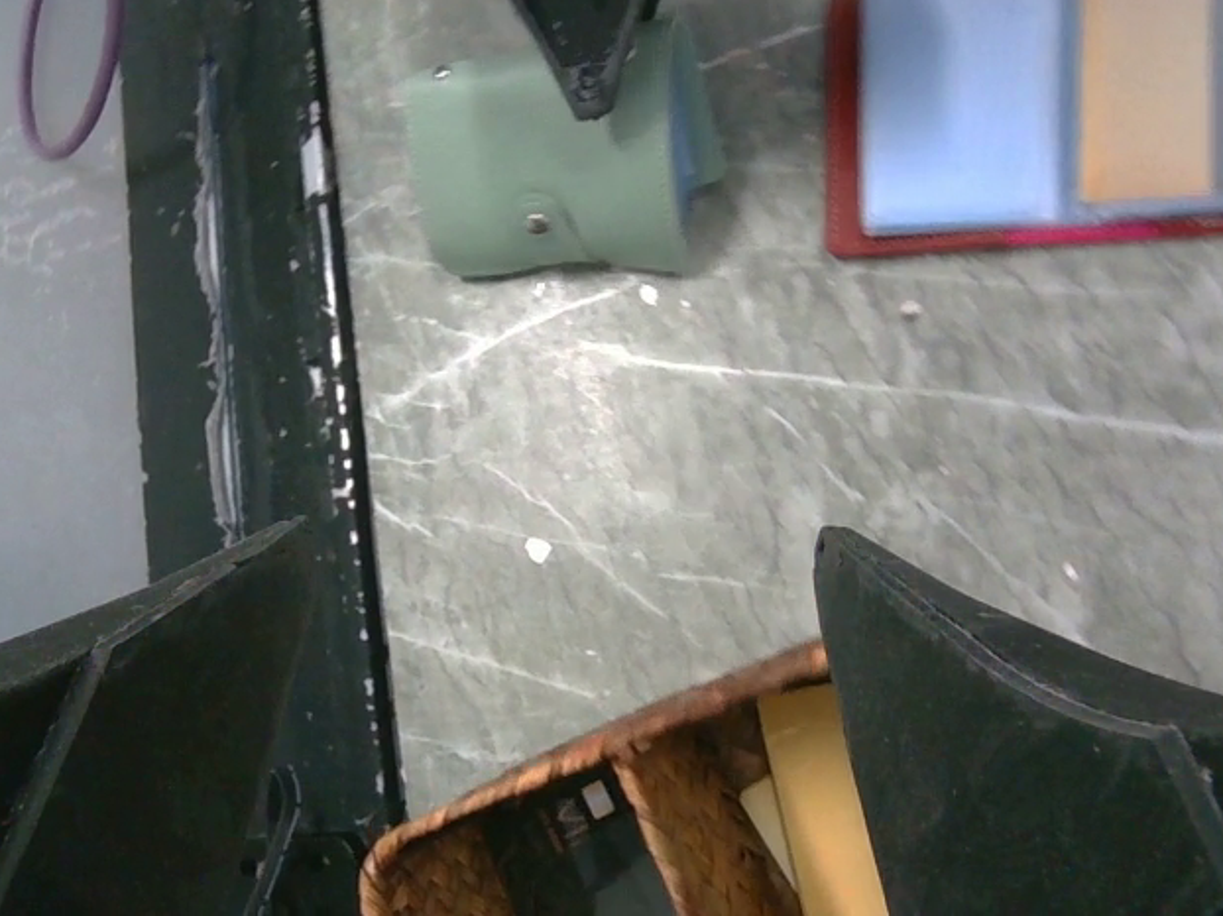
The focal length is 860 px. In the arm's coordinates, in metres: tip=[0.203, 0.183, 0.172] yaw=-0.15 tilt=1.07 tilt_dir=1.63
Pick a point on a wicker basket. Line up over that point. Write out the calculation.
Wicker basket: pixel (683, 749)
Spot straight below the gripper: (746, 564)
Error right in the image ≈ -0.015 m
Error up in the image ≈ -0.059 m
Image right, in the arm's axes = (cos(yaw), sin(yaw)) = (cos(-0.15), sin(-0.15)) = (0.989, -0.149)
Image up, in the arm's axes = (-sin(yaw), cos(yaw)) = (0.149, 0.989)
Move = error right · image right + error up · image up = -0.015 · (0.989, -0.149) + (-0.059) · (0.149, 0.989) = (-0.024, -0.056) m
Target = tip + move = (0.203, 0.183) + (-0.024, -0.056) = (0.179, 0.127) m
Distance to move = √((-0.024)² + (-0.056)²) = 0.061 m
Lined up before the move (within 0.02 m)? 0.061 ≥ 0.02, so no
